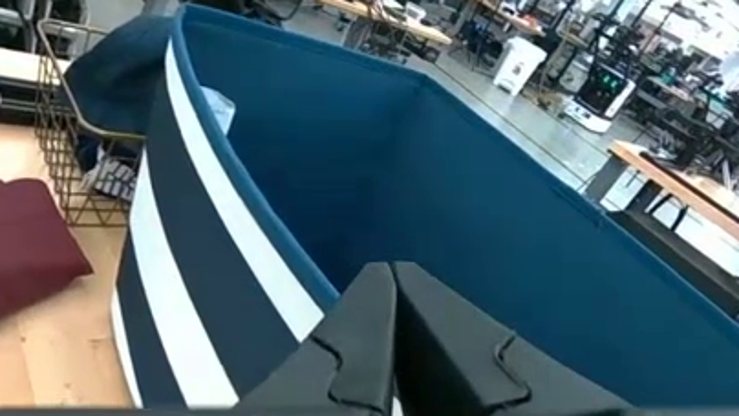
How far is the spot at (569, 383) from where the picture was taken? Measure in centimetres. about 6.4 cm
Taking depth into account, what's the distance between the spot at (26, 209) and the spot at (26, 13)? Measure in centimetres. about 194.6 cm
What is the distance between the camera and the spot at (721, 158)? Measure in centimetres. about 282.0 cm
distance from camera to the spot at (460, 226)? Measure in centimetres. about 51.5 cm
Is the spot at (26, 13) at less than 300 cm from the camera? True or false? true
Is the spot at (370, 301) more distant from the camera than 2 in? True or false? true
